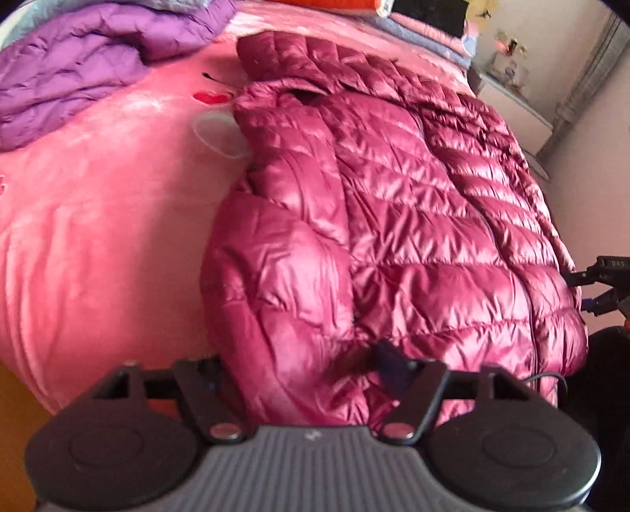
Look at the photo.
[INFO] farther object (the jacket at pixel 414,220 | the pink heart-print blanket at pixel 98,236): the jacket
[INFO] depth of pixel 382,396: 5.2 inches
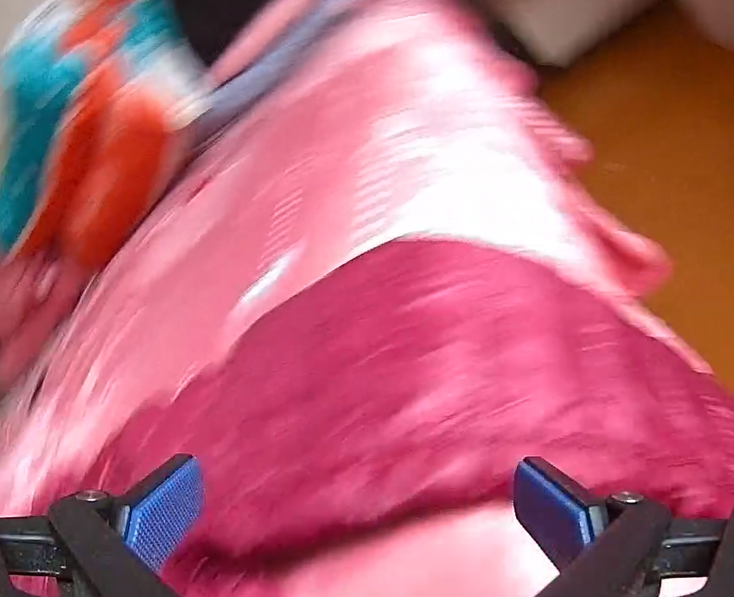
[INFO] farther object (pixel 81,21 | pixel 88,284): pixel 88,284
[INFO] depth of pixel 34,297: 48.4 inches
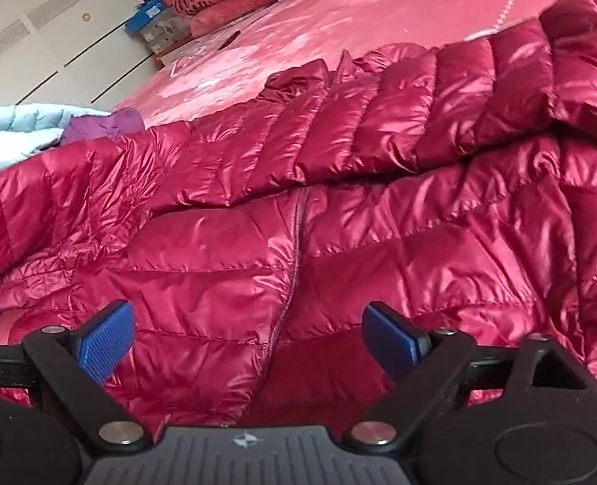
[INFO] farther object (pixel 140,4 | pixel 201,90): pixel 140,4
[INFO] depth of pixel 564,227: 5.8 inches
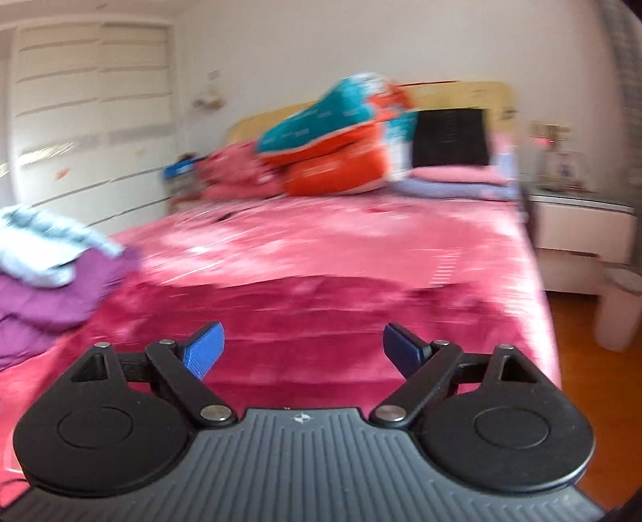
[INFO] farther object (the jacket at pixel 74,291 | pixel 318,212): pixel 318,212
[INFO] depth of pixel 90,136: 66.0 inches
